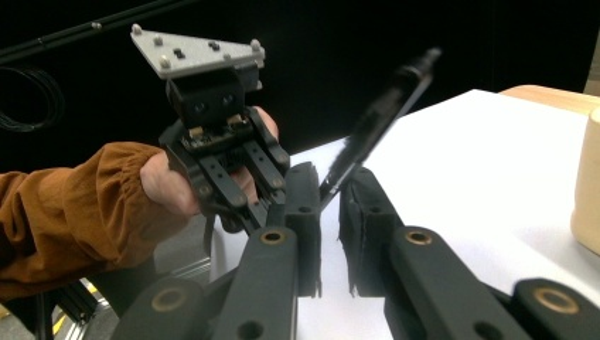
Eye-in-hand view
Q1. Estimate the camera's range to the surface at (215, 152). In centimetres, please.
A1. 21.1

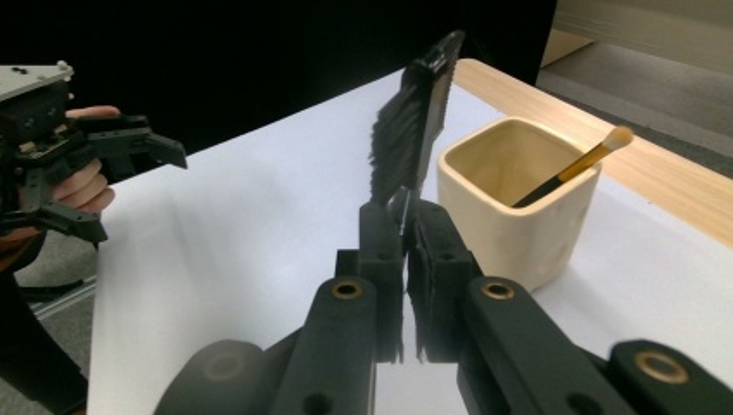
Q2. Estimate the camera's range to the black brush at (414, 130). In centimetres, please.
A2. 9.4

